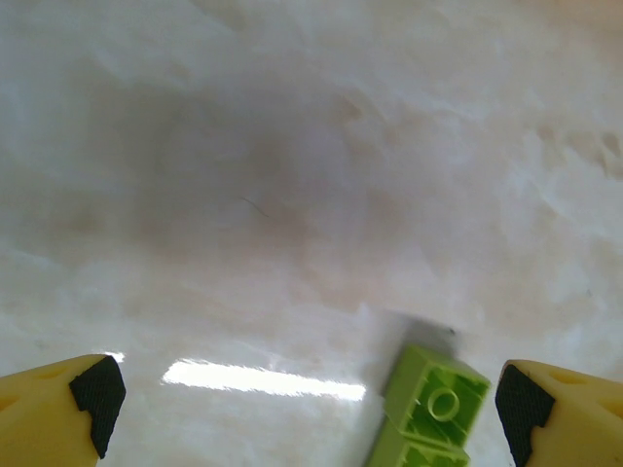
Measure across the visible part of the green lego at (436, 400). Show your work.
Real span ≈ 3.7 cm
Edges: (390, 381), (475, 417)
Span in pixels = √((475 − 390)² + (417 − 381)²) = 92 px
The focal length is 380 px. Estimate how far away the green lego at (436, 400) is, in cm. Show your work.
Depth = focal length × real span ÷ span in pixels = 380 × 3.7 ÷ 92 = 15.3 cm
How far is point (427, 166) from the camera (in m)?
0.166
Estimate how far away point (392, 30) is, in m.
0.157
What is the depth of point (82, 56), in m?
0.137
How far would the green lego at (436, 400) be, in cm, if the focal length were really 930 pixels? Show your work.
Depth = focal length × real span ÷ span in pixels = 930 × 3.7 ÷ 92 = 37.4 cm
